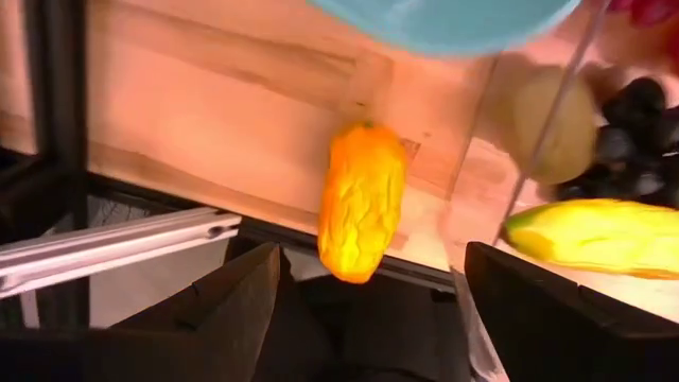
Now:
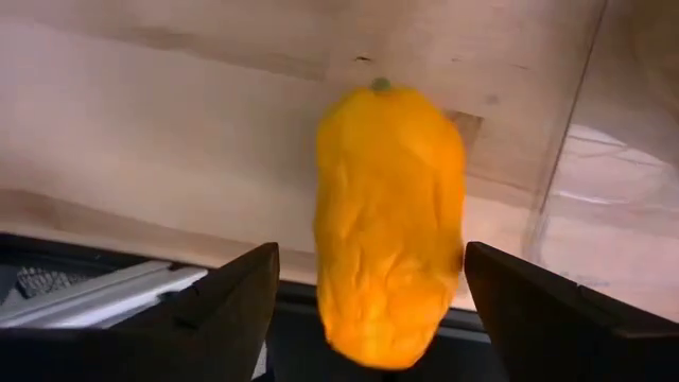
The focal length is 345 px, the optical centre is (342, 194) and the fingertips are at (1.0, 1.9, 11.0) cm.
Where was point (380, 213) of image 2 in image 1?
[360, 187]
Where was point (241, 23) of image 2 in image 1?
[296, 76]
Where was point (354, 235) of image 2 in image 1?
[348, 197]
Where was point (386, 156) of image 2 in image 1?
[367, 161]
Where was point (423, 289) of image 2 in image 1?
[377, 231]
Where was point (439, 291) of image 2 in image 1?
[384, 230]
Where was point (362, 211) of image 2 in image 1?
[351, 185]
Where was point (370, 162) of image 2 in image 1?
[359, 162]
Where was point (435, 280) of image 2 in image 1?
[384, 227]
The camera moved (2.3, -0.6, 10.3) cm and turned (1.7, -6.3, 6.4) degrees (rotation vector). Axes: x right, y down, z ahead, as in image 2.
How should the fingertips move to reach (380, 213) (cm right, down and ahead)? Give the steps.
Match in image 1: (360, 187)
Lens distortion: small
With the camera's turn undone = (360, 187) rotated by (-1.7, 6.3, -6.4) degrees = (398, 193)
Shift in y = 193 - 213 = -20 px
Pixels from centre = 193 - 194 = -1 px
Depth = (focal length * move down - pixels from centre * move ahead) / shift = (345 * (-0.6) - (-1) * 10.3) / (-20) = (-207 - (-10.3)) / (-20) = -196.7 / (-20) = 9.8 cm
Right of the camera = (x - centre x) * depth / focal length = (380 - 342) * 9.8 / 345 = 1.1 cm
Down from the camera = (y - centre y) * depth / focal length = (213 - 194) * 9.8 / 345 = 0.5 cm
From the fingertips = (right, down, depth) - fingertips = (1.1, 0.5, 9.8) - (1.0, 1.9, 11.0) = (0.1, -1.4, -1.2) cm
Between the fingers? maybe
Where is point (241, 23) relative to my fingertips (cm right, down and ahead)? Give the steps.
Match in image 1: (296, 76)
Lens distortion: small
With the camera's turn undone = (296, 76) rotated by (-1.7, 6.3, -6.4) degrees = (322, 92)
Shift in x = 322 - 241 = 81 px
Pixels from centre = 322 - 342 = -20 px
Depth = (focal length * move right - pixels from centre * move ahead) / shift = (345 * 2.3 - (-20) * 10.3) / 81 = (793.5 - (-206)) / 81 = 999.5 / 81 = 12.3 cm
Right of the camera = (x - centre x) * depth / focal length = (241 - 342) * 12.3 / 345 = -3.6 cm
Down from the camera = (y - centre y) * depth / focal length = (23 - 194) * 12.3 / 345 = -6.1 cm
From the fingertips = (right, down, depth) - fingertips = (-3.6, -6.1, 12.3) - (1.0, 1.9, 11.0) = (-4.6, -8.0, 1.3) cm
Between the fingers? no
